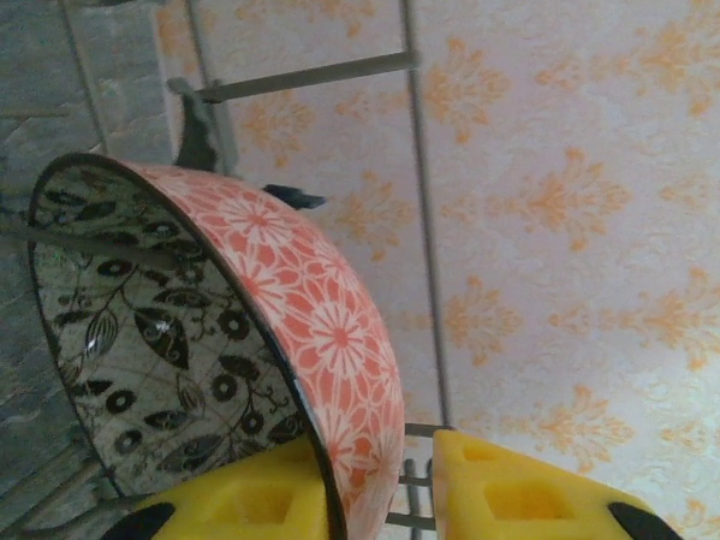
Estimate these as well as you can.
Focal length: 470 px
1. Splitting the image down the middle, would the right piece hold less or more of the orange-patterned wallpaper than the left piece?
More
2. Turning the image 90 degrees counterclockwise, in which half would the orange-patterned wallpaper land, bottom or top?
Top
